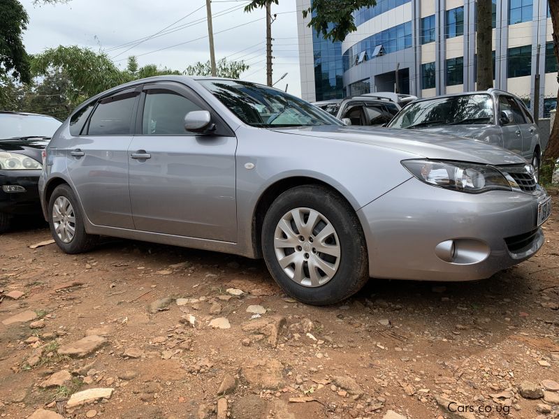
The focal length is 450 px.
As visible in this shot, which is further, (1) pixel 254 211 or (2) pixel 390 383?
(1) pixel 254 211

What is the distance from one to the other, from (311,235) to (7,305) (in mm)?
2260

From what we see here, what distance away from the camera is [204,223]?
3262 mm

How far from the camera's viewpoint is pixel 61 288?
11.6 feet

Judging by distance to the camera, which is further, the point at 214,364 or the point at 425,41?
the point at 425,41

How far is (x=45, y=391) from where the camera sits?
6.85 feet

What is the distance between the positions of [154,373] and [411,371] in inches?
48.1

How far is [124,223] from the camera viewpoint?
12.8 feet

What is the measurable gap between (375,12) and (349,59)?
8.04 m

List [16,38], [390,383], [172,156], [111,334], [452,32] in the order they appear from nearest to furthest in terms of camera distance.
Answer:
[390,383], [111,334], [172,156], [16,38], [452,32]

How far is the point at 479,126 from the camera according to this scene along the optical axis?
5.96m

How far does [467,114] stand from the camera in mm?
6344

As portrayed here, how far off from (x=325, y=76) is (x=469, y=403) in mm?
55819

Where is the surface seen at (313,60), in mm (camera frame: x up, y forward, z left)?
(17734, 54000, -4029)

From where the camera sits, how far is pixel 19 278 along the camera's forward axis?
3891mm

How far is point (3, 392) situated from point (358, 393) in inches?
64.0

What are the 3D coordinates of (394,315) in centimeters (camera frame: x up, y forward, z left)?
(-63, 272, -69)

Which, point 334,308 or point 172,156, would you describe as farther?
point 172,156

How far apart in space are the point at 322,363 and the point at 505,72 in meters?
40.5

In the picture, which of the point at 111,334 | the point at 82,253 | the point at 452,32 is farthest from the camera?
the point at 452,32

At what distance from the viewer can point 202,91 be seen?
341 cm

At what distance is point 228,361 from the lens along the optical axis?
2275 millimetres

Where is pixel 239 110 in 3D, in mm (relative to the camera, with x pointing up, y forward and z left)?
(726, 3334, 295)
